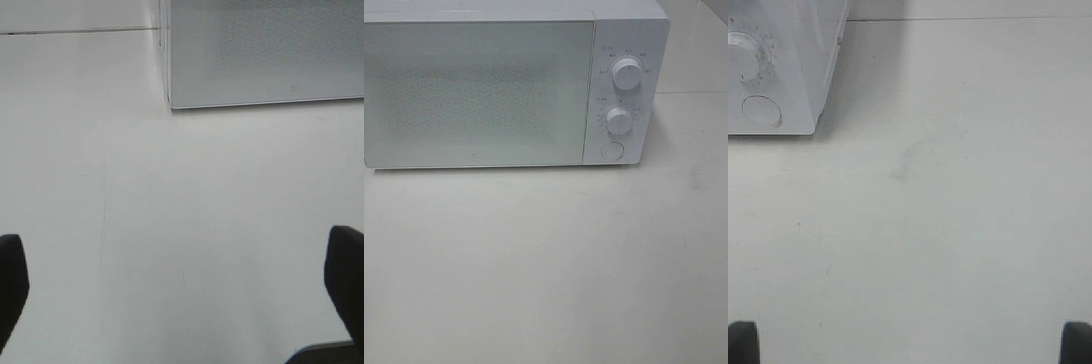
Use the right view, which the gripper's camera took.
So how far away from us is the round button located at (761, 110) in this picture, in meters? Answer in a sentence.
The camera sees the round button located at (761, 110) at a depth of 0.505 m.
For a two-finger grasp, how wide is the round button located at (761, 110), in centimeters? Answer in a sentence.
Edge to edge, the round button located at (761, 110) spans 3.7 cm.
